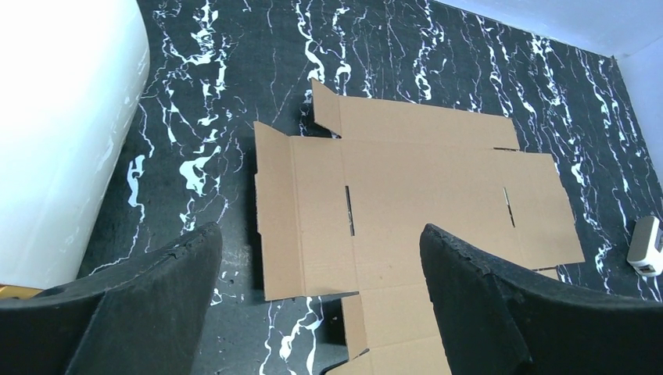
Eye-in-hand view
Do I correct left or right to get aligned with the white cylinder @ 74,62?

left

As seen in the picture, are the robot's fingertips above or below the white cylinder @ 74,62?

below

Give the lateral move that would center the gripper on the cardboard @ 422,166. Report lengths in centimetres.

right by 13.1 cm

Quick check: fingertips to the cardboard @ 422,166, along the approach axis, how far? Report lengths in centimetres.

23.0 cm

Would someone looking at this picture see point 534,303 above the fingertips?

no

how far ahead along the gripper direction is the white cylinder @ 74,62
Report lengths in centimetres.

7.3 cm

